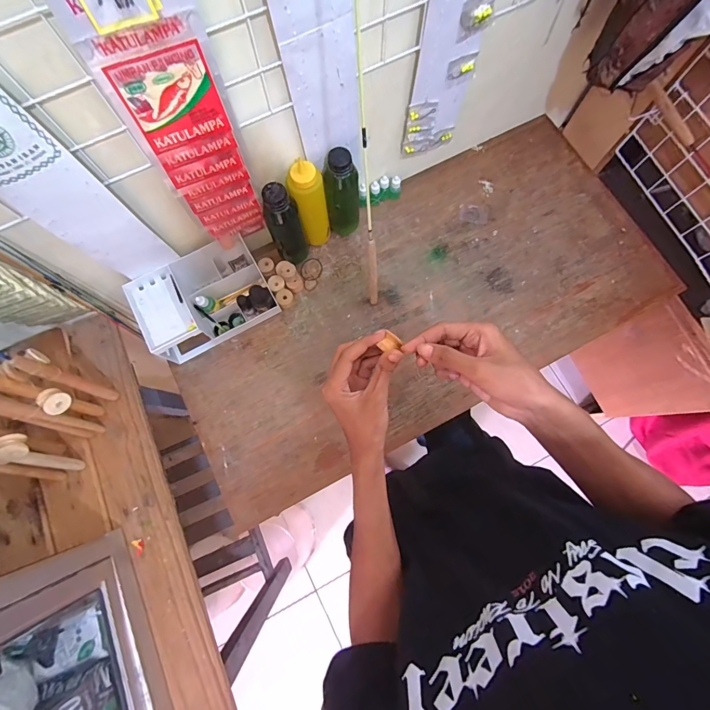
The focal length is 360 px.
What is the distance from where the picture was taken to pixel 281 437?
67.6 cm

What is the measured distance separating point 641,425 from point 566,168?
1071mm

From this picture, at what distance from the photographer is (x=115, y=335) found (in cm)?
64.6

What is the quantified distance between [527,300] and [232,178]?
0.589 meters

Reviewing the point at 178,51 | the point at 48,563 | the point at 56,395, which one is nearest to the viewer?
the point at 178,51

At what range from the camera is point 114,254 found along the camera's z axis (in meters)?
0.557

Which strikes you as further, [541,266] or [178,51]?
[541,266]

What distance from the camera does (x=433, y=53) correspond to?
1.706ft

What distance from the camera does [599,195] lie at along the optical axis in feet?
2.522

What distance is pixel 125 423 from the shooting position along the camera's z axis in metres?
0.603

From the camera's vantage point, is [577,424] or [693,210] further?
[693,210]

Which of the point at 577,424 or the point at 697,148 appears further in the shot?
the point at 697,148

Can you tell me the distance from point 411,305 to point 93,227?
0.534 meters

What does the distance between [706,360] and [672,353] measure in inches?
2.72

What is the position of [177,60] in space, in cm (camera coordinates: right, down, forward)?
(-18.5, -30.8, 37.6)

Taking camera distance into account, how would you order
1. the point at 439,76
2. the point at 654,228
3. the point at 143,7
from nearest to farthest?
the point at 143,7 → the point at 439,76 → the point at 654,228

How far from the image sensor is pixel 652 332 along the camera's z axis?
2.918ft

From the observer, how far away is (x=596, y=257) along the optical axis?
74.1cm

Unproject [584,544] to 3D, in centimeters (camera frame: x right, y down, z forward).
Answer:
(17.8, 14.6, 27.8)

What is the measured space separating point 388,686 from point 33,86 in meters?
0.633

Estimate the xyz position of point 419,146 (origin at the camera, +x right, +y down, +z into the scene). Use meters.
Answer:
(0.123, -0.398, 0.688)

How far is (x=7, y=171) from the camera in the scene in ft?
1.229

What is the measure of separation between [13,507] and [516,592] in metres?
0.738
